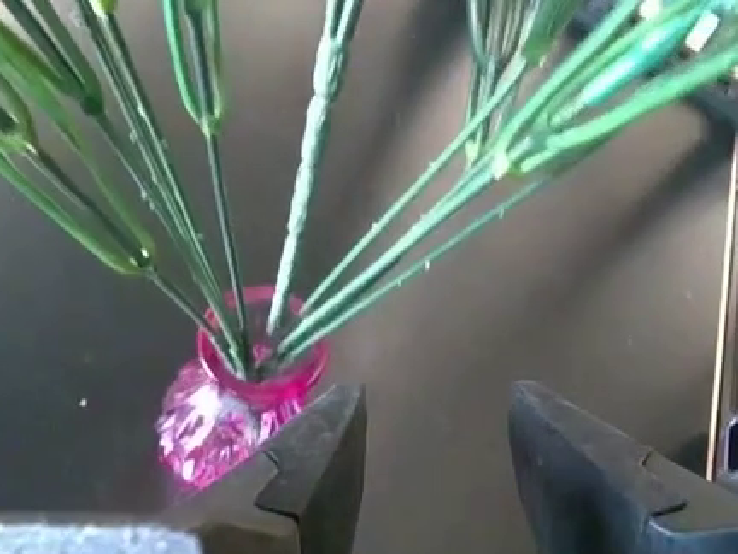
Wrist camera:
Q1. From the gripper's perspective, how far above or below its aim is the thin green stalk at (407, 195)?
A1. Up by 0.3 inches.

Q2. What distance along the pointing axis separates the jaws from the thin green stalk at (407, 195)?
a. 5.0 inches
b. 18.6 inches
c. 9.6 inches
d. 35.8 inches
A2. c

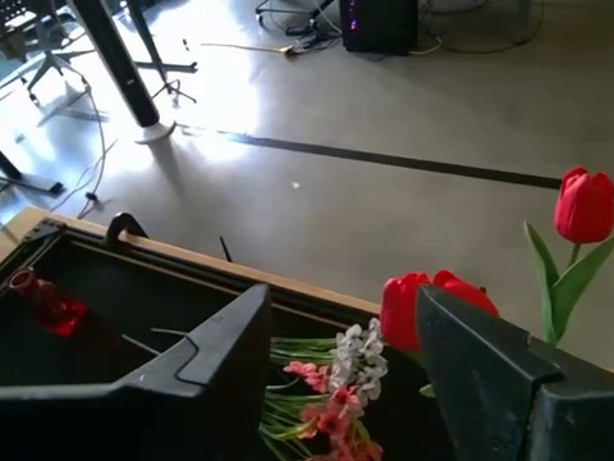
Q3. What distance along the pointing axis separates the jaws from the red tulip at (585, 205)?
a. 18.9 inches
b. 10.2 inches
c. 5.5 inches
A3. c

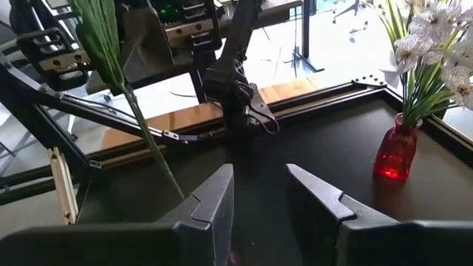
Q4. What distance along the pointing axis separates the jaws from the red vase?
a. 5.5 inches
b. 19.5 inches
c. 10.3 inches
A4. c

